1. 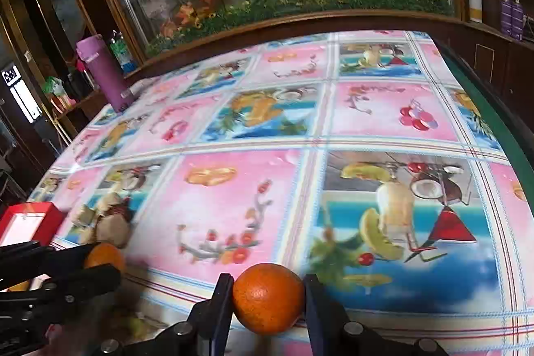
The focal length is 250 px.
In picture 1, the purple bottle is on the left.
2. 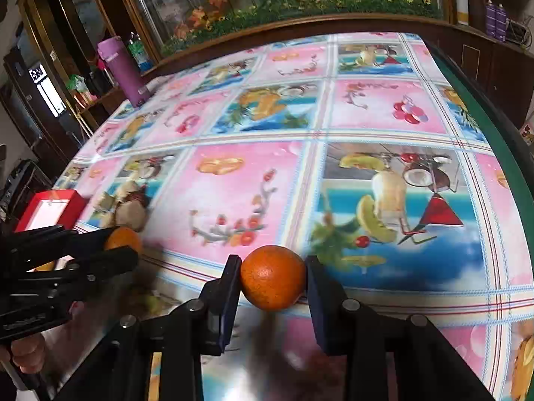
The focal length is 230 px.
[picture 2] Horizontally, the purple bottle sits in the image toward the left.
